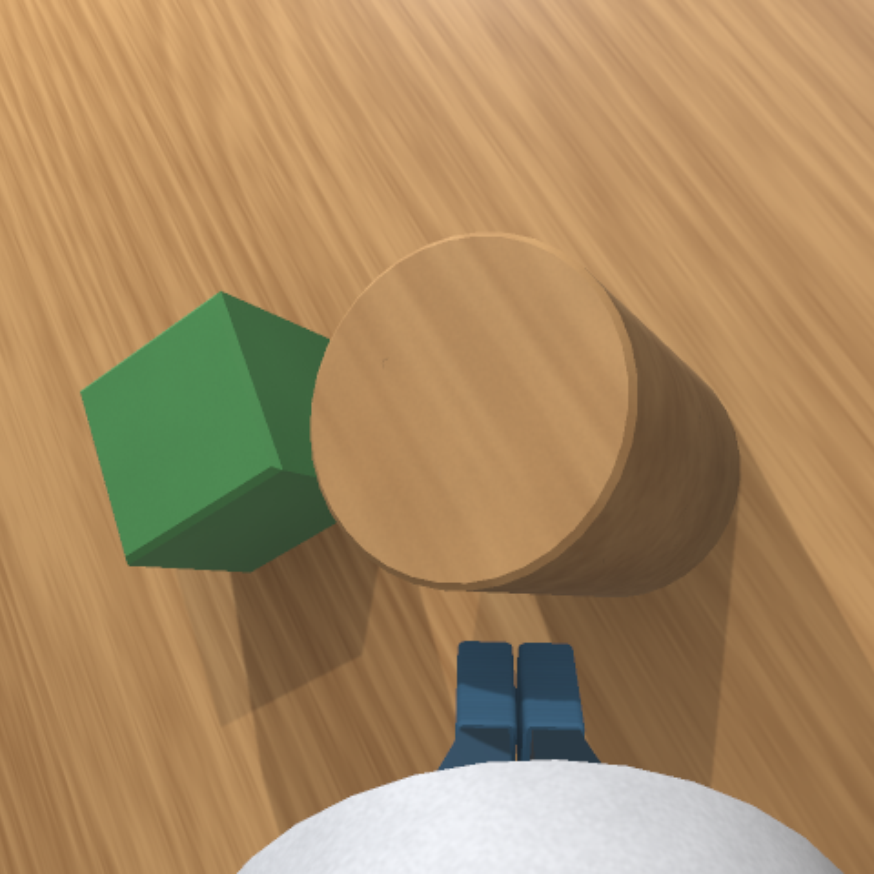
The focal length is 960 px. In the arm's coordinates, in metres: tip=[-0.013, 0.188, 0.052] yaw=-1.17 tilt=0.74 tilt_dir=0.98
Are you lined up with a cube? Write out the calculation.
Cube: at (212, 439)
Where the gripper would land if lowered straight down: (591, 665)
Gap right in the image ≈ -0.069 m
Gap up in the image ≈ 0.045 m
Image right, in the arm's axes = (cos(yaw), sin(yaw)) = (cos(-1.17), sin(-1.17)) = (0.390, -0.921)
Image up, in the arm's axes = (-sin(yaw), cos(yaw)) = (0.921, 0.390)
Move = gap right * image right + gap up * image up = -0.069 * (0.390, -0.921) + 0.045 * (0.921, 0.390) = (0.015, 0.081) m
Target = tip + move = (-0.013, 0.188) + (0.015, 0.081) = (0.002, 0.269) m
Length of the move = sqrt(0.015^2 + 0.081^2) = 0.082 m
Lined up (within 0.02 m)? 0.082 >= 0.02, so no
